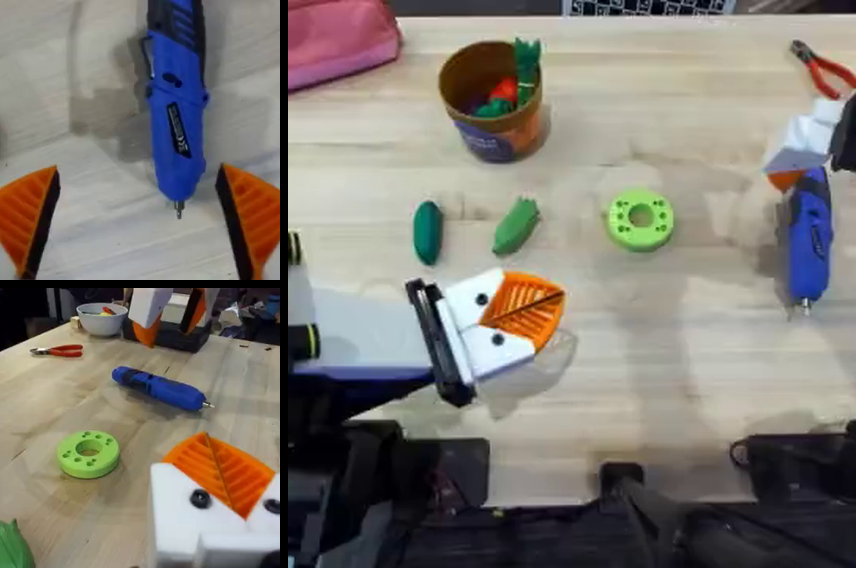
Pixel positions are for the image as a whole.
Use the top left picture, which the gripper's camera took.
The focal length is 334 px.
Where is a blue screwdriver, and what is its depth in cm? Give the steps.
Pixel: (174, 101)
Edge pixels: (150, 109), (204, 106)
Span in the image = √((204 - 150)² + (109 - 106)²) = 54 px
True span ≈ 4.7 cm
Distance from the camera = focal length · true span / span in the image = 334 · 4.7 / 54 = 29.1 cm
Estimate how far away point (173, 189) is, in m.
0.307
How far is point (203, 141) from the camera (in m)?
0.334
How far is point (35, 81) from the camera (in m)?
0.314
